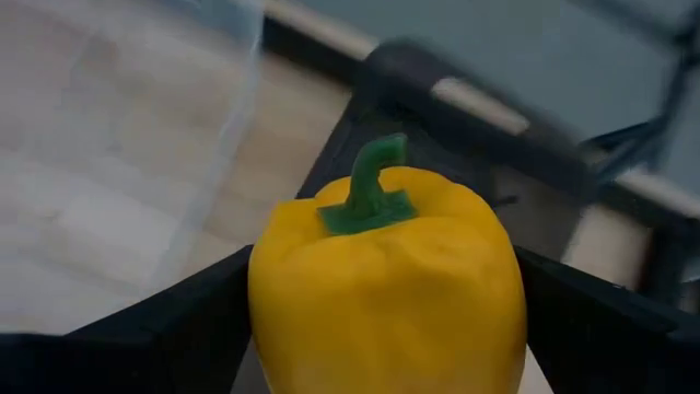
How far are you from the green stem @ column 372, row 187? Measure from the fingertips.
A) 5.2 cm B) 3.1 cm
B) 3.1 cm
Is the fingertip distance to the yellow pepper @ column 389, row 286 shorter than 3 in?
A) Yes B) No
A) Yes
